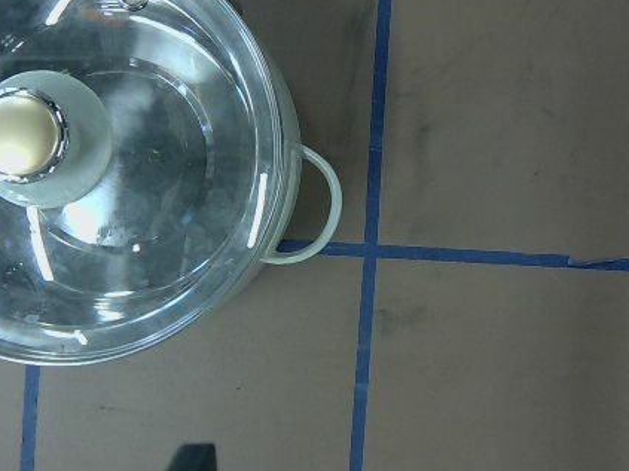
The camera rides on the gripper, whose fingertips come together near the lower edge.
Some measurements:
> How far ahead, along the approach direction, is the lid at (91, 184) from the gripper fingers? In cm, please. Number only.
20.0
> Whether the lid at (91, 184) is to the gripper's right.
no
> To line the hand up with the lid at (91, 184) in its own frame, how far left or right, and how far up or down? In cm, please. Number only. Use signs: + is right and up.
[-15.7, 4.8]
